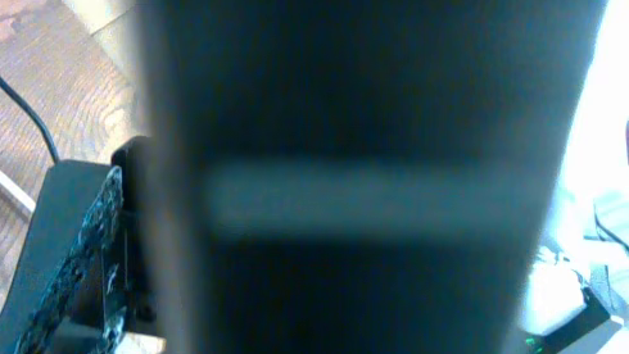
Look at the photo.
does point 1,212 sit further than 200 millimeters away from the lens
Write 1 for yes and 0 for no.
1
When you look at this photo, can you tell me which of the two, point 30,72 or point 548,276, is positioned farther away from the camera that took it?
Point 30,72
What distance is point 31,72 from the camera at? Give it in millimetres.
About 534 millimeters
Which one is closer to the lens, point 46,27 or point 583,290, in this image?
Point 583,290
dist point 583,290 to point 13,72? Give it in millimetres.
About 648 millimeters
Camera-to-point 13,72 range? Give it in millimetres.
About 502 millimeters
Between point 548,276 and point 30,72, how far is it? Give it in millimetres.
About 629 millimeters
